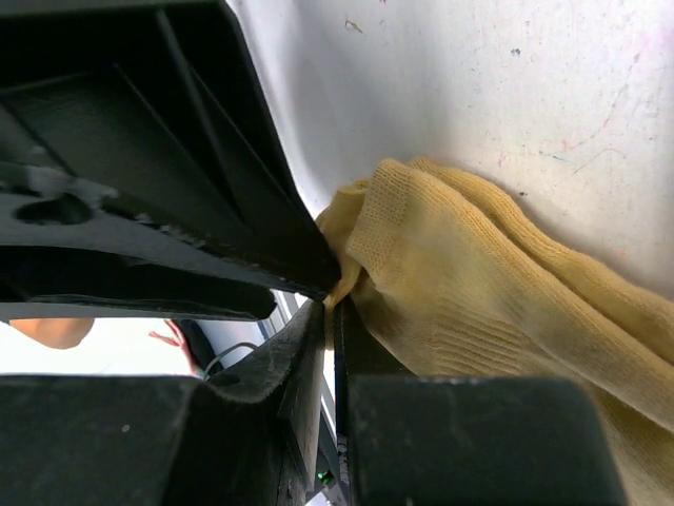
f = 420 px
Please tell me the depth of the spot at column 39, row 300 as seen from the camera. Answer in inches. Close to 3.5 in.
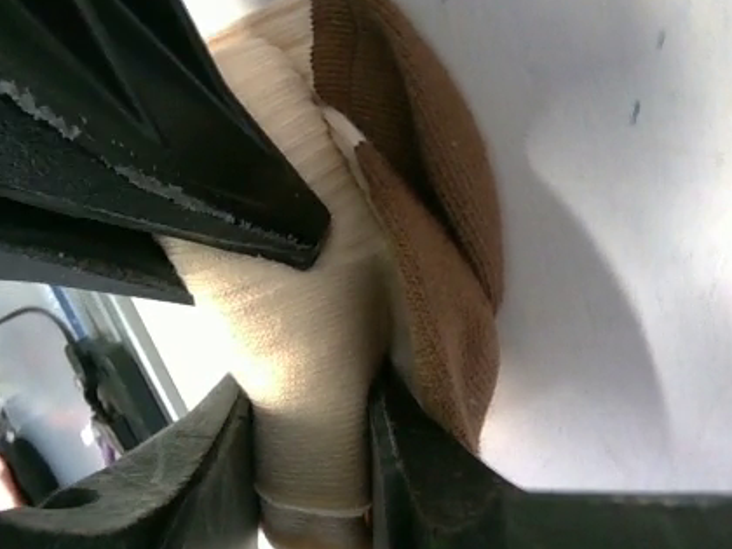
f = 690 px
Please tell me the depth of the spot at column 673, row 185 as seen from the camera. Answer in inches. Close to 3.7 in.
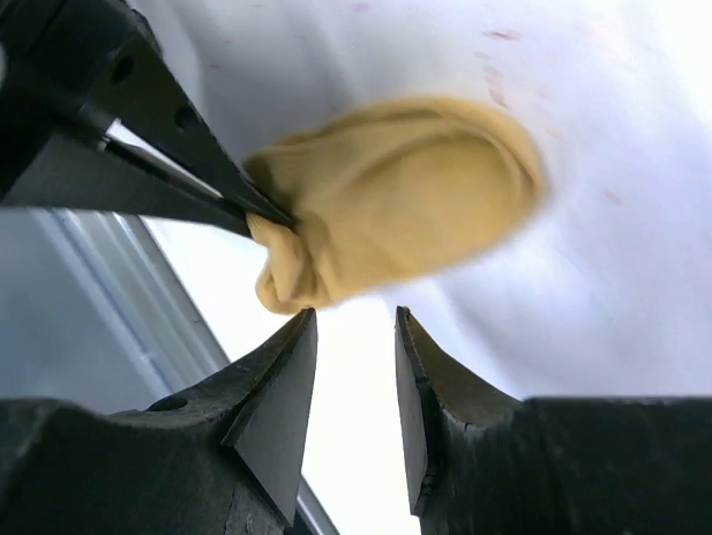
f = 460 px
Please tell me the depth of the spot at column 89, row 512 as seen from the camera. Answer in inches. Close to 1.6 in.
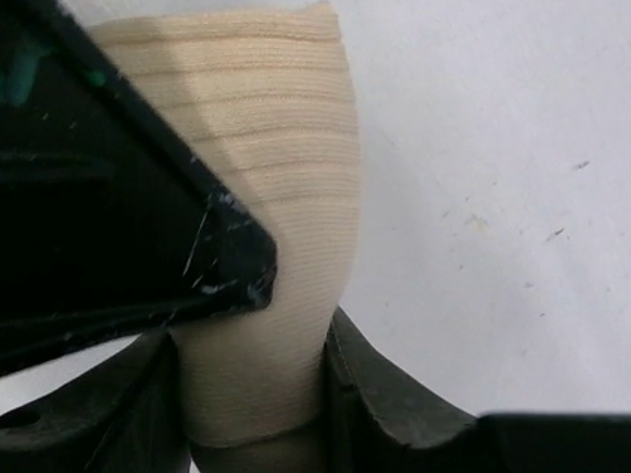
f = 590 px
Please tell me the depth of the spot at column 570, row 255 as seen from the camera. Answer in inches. Close to 12.3 in.
